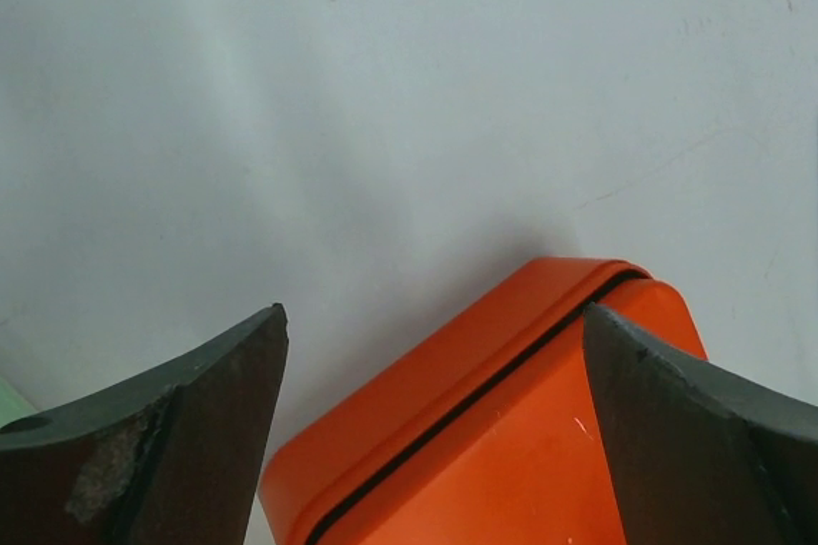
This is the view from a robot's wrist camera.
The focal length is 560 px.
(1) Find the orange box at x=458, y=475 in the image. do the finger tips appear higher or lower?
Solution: Higher.
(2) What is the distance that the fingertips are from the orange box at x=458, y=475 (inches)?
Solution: About 2.9 in.
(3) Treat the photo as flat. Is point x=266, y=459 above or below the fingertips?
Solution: Below.
